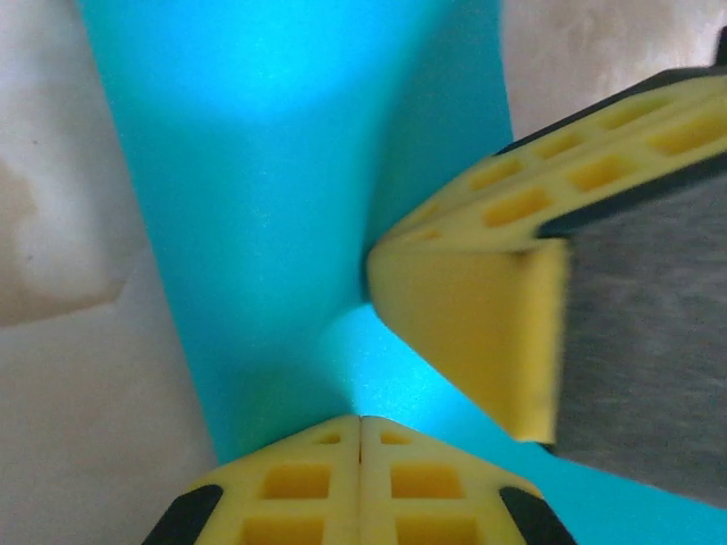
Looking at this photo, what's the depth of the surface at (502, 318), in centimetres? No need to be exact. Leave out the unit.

6

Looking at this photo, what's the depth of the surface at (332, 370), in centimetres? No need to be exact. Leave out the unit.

9

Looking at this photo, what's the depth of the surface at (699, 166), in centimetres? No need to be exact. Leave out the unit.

5

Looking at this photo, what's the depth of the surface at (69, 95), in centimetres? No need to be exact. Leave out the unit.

6

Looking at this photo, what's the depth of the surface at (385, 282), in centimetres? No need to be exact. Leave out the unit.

8

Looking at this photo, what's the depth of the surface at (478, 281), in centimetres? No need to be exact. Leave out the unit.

6

